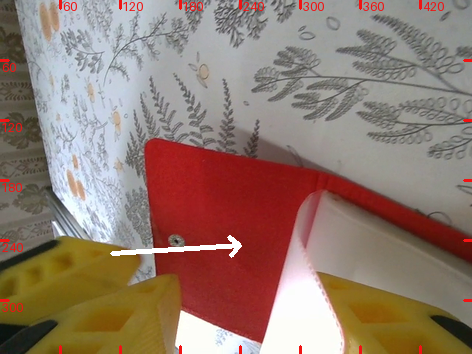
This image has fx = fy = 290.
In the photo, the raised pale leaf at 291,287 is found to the right of the gripper.
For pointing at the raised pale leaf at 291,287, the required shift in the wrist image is down.
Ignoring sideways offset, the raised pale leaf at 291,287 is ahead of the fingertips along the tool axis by 2.3 centimetres.
